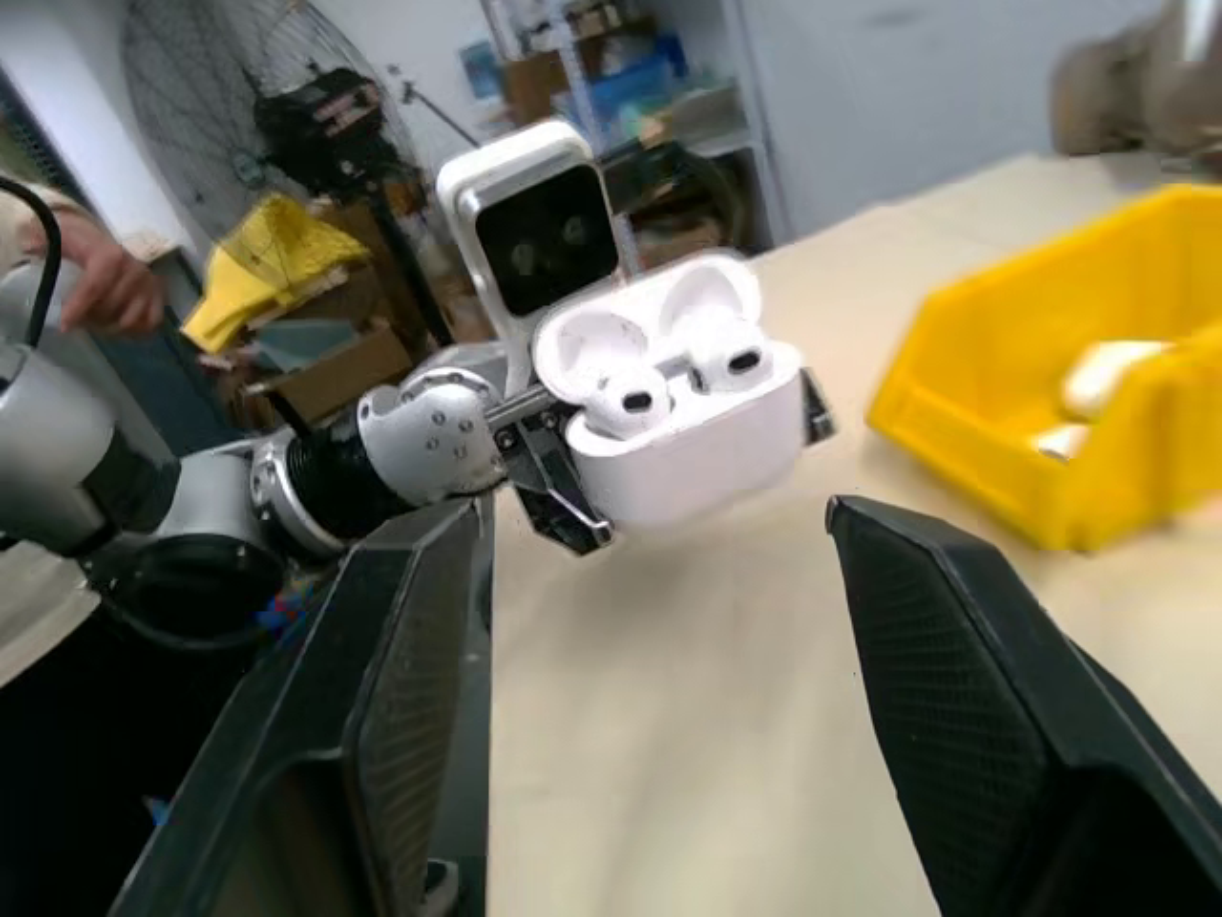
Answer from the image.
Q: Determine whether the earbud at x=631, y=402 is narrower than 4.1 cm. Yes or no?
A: Yes
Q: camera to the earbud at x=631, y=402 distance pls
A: Roughly 20.3 cm
